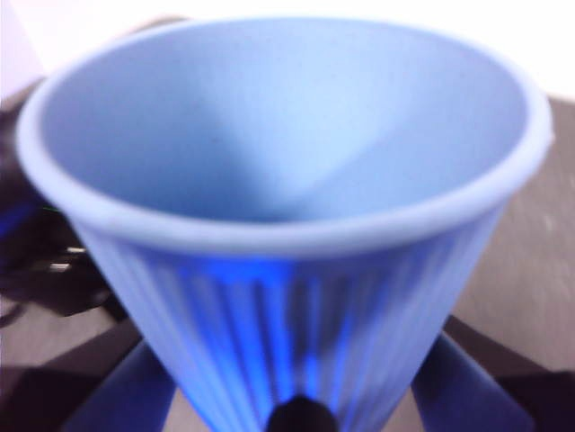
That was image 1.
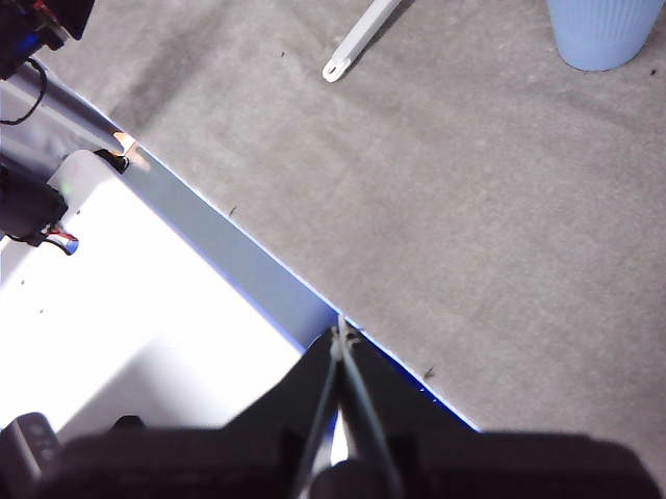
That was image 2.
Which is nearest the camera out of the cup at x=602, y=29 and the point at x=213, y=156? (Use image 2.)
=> the cup at x=602, y=29
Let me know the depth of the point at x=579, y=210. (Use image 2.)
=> 0.303 m
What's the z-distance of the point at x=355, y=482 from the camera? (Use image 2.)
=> 0.072 m
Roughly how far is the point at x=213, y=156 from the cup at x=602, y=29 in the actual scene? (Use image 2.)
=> 0.320 m
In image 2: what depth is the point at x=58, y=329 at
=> 0.441 m
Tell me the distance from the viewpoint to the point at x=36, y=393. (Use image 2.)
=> 0.429 m
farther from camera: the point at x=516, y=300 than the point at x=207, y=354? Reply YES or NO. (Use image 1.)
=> YES
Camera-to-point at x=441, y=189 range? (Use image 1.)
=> 0.091 m
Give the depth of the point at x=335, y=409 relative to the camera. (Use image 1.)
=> 0.077 m
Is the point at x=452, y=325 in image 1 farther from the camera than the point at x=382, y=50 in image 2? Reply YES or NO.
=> NO
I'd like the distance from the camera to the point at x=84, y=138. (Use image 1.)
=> 0.078 m
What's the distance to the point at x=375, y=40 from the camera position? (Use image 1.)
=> 0.095 m
